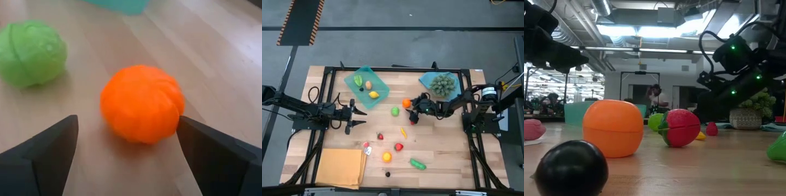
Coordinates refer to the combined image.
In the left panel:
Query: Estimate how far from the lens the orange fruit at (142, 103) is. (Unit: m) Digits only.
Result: 0.098
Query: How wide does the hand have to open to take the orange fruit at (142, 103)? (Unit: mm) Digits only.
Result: 48
